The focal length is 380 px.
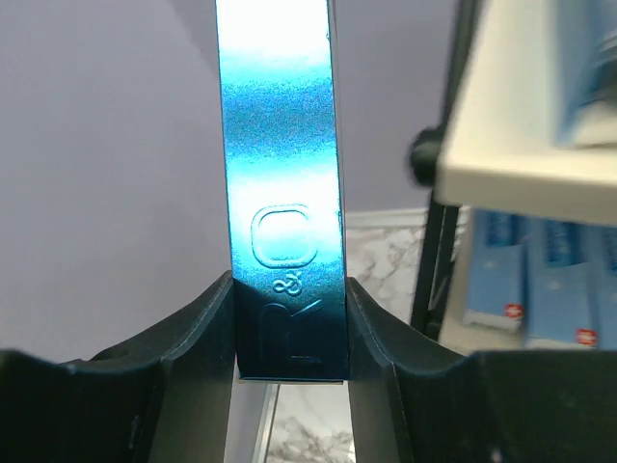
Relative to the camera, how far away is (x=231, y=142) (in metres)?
0.129

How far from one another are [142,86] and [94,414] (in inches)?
14.89

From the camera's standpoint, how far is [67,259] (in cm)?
28.4

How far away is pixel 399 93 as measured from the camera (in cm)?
45.8

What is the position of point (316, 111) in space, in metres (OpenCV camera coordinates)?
(0.002, -0.041, 0.125)

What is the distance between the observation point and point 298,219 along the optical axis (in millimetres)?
127

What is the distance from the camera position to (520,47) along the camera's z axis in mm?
154

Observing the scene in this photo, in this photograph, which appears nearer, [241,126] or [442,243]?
[241,126]

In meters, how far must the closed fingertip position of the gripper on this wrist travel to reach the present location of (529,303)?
0.202

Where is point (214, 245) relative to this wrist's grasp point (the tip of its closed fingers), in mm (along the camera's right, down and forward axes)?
(-113, -7, 319)

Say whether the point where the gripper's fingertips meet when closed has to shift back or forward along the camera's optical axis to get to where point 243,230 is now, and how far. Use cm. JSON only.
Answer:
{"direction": "back", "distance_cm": 2.0}

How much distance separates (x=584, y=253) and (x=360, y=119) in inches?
12.34

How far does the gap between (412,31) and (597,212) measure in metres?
0.335

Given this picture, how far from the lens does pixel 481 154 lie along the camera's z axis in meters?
0.133

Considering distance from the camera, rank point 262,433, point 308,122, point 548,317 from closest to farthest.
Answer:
point 308,122 → point 548,317 → point 262,433

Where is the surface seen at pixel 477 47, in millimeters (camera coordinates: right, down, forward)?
(72, -82, 162)

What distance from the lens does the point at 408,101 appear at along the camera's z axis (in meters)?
0.466

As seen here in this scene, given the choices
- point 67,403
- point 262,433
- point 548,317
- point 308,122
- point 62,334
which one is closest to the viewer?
point 67,403

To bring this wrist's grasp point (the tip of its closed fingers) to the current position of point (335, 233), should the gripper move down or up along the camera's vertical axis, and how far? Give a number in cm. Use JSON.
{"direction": "up", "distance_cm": 1.9}

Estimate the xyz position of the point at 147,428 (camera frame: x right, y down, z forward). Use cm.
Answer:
(-2.9, 3.3, 6.5)

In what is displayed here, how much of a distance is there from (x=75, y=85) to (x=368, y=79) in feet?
1.000

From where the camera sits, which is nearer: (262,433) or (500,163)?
(500,163)

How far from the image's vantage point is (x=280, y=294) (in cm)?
12.8

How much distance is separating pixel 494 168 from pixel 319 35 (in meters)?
0.074

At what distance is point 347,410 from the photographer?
50.7cm

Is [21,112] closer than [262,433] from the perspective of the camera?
Yes

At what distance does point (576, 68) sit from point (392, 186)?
0.500 metres
